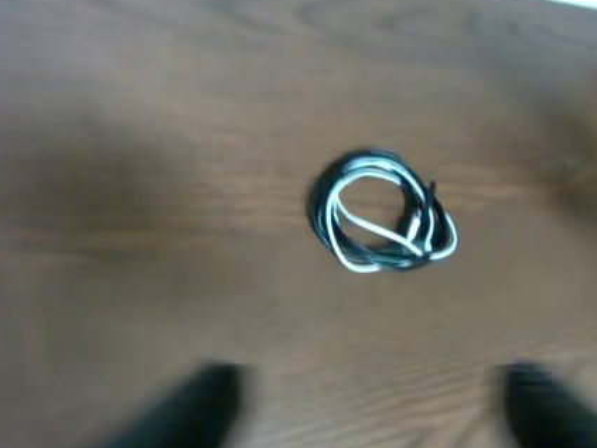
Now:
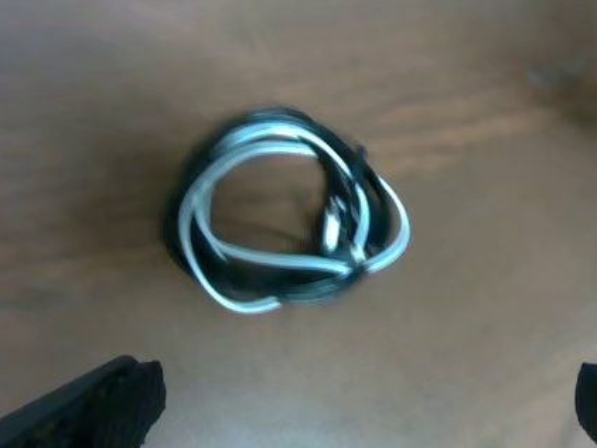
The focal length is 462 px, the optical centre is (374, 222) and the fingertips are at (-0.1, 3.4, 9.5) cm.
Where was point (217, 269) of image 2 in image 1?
[342, 239]
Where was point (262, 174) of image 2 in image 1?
[368, 189]
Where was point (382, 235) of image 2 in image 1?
[440, 241]
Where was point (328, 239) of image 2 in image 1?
[411, 231]
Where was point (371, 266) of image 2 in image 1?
[433, 256]
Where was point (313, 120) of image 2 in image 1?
[402, 161]
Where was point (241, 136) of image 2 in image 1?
[359, 162]
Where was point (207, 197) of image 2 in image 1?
[340, 193]
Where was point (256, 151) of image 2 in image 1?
[367, 174]
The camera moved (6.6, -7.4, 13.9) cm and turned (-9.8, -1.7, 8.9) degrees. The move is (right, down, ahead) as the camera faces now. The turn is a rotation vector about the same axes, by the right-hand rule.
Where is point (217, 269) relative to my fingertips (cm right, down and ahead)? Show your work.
Same point in image 1: (342, 239)
Lens distortion: small
Without the rotation = (342, 239) rotated by (9.8, 1.7, -8.9) degrees = (352, 164)
Disparity in x = 352 − 217 = 135 px
Pixels from centre = 352 − 374 = -22 px
Depth = (focal length × move right − pixels from centre × move ahead) / disparity = (462 × 6.6 − (-22) × 13.9) / 135 = (3049.2 − (-305.8)) / 135 = 3355 / 135 = 24.9 cm
Right of the camera = (x − centre x) × depth / focal length = (217 − 374) × 24.9 / 462 = -8.5 cm
Down from the camera = (y − centre y) × depth / focal length = (269 − 222) × 24.9 / 462 = 2.5 cm
Offset = (right, down, depth) − fingertips = (-8.5, 2.5, 24.9) − (-0.1, 3.4, 9.5) = (-8.4, -0.9, 15.4) cm
Between the fingers? no
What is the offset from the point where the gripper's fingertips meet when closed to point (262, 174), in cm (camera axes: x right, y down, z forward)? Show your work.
Same point in image 1: (368, 189)
Lens distortion: small
Without the rotation = (368, 189) rotated by (9.8, 1.7, -8.9) degrees = (370, 108)
Disparity in x = 370 − 262 = 108 px
Pixels from centre = 370 − 374 = -4 px
Depth = (focal length × move right − pixels from centre × move ahead) / disparity = (462 × 6.6 − (-4) × 13.9) / 108 = (3049.2 − (-55.6)) / 108 = 3104.8 / 108 = 28.7 cm
Right of the camera = (x − centre x) × depth / focal length = (262 − 374) × 28.7 / 462 = -7.0 cm
Down from the camera = (y − centre y) × depth / focal length = (174 − 222) × 28.7 / 462 = -3.0 cm
Offset = (right, down, depth) − fingertips = (-7.0, -3.0, 28.7) − (-0.1, 3.4, 9.5) = (-6.9, -6.4, 19.2) cm
Between the fingers? no
